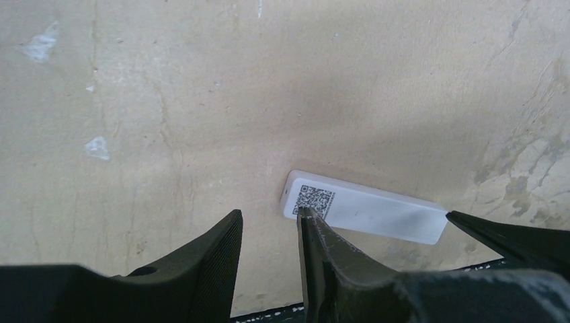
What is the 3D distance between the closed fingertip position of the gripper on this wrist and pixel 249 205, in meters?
0.095

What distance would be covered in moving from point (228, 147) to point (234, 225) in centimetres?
11.3

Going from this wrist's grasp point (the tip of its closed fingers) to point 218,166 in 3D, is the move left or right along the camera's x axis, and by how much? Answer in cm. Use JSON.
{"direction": "left", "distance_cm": 4.7}

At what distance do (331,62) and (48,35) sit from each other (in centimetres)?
18.5

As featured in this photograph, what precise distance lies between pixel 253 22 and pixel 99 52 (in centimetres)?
10.2

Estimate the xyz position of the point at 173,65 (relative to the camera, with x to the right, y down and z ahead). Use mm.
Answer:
(-79, -67, 196)

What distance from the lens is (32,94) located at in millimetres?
187

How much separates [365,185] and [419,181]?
0.174ft

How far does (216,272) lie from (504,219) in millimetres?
322

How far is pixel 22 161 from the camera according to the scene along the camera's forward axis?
199mm

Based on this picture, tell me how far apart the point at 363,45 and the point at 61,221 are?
26.3 centimetres

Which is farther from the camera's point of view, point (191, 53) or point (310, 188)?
point (310, 188)

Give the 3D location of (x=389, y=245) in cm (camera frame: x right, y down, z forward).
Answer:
(9.7, 7.9, 27.9)

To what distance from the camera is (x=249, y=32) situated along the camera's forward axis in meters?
0.198

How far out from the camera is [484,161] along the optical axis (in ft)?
0.878

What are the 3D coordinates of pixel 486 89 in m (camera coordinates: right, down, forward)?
(0.168, -0.063, 0.244)

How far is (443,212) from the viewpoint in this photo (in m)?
0.253

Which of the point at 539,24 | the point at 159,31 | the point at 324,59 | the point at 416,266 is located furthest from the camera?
the point at 416,266

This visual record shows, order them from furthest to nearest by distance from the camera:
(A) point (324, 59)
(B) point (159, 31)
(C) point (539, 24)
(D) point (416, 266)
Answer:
(D) point (416, 266) > (C) point (539, 24) > (A) point (324, 59) > (B) point (159, 31)

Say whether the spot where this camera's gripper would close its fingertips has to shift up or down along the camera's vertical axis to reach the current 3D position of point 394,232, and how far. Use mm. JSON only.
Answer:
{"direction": "down", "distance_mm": 35}

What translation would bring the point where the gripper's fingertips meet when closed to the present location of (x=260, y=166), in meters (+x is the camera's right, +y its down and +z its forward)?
(-0.015, -0.022, 0.082)

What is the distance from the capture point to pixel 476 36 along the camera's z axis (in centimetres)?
22.7

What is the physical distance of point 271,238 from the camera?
25.4cm

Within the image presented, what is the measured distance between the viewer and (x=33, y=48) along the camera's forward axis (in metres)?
0.179

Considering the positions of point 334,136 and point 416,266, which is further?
point 416,266

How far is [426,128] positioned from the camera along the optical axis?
0.246 m
